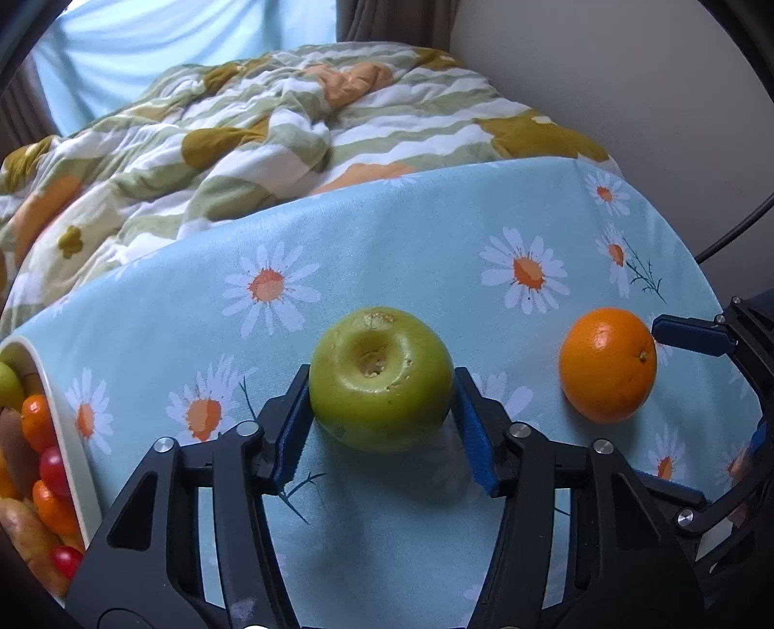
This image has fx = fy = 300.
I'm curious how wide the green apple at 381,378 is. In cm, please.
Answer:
Approximately 4.7 cm
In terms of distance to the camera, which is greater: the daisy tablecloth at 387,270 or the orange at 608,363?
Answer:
The daisy tablecloth
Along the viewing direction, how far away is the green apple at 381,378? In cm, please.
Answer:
Approximately 8.7 cm
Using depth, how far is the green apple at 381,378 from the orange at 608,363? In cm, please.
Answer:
Approximately 9.7 cm
